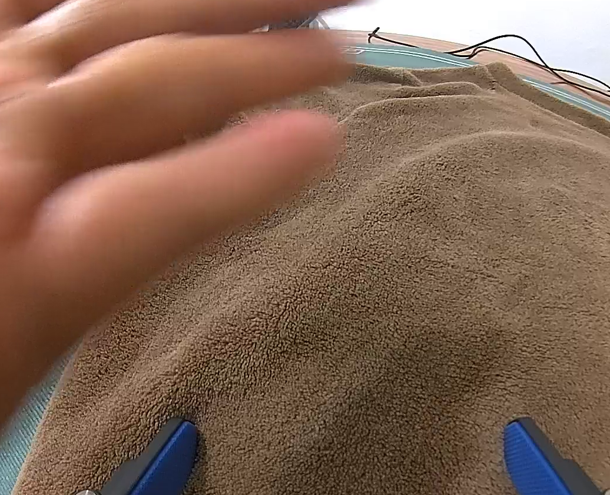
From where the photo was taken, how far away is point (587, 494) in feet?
0.157

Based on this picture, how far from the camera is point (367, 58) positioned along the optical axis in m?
0.427

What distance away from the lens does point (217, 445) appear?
0.094m

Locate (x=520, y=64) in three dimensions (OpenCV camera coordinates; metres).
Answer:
(0.340, -0.331, 0.477)

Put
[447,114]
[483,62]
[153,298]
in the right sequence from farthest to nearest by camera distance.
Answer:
[483,62] > [447,114] > [153,298]

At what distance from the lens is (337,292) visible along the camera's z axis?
0.129 m

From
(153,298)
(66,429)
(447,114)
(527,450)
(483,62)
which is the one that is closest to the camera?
(527,450)

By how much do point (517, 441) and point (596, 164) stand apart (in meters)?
0.228

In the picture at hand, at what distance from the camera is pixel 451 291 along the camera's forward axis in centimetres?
12.6

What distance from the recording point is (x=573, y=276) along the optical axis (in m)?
0.125

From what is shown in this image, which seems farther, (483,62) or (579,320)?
(483,62)

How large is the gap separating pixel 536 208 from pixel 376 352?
0.120m

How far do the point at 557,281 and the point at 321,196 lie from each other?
4.51 inches

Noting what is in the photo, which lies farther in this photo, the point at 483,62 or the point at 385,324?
the point at 483,62

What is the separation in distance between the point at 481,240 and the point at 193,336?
0.402ft

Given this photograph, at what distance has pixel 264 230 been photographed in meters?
0.162

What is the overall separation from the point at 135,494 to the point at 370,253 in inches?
4.56

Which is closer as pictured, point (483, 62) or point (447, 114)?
point (447, 114)

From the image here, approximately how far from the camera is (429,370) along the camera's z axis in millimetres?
105

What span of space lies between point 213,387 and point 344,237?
0.078 meters

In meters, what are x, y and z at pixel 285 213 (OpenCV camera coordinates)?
(-0.009, -0.016, 0.170)

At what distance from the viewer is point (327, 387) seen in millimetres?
105

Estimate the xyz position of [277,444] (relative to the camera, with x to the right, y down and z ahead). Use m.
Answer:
(-0.009, 0.056, 0.093)
